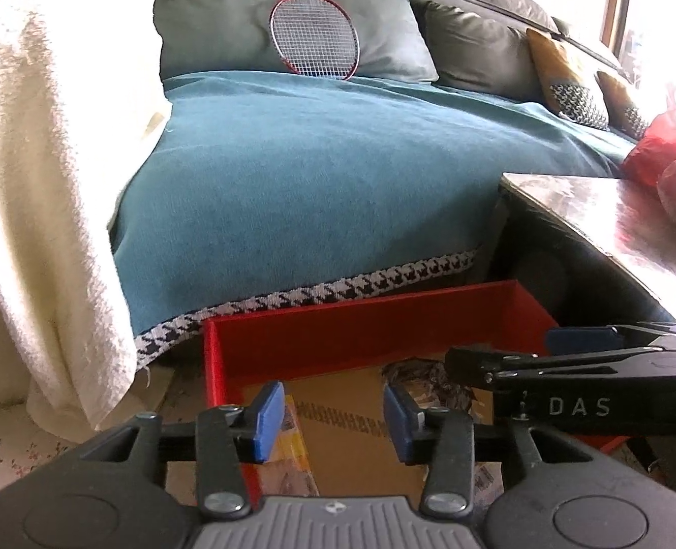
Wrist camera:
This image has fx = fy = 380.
**Question:** Please compute the straight-line distance between pixel <225, 451> and pixel <658, 329>. Give it in cm. Digits only.
**Answer:** 22.6

**Question:** Please compute the straight-line distance between pixel <65, 250> and pixel <391, 341>. Give it in cm. Digits only.
**Answer:** 25.8

**Question:** Please compute the straight-line distance between pixel <184, 9> and pixel <368, 85>. Give it in cm. Digits only.
**Answer:** 39.1

**Question:** Estimate depth: pixel <174, 356>. Give it in cm. Digits only.
**Answer:** 28.9

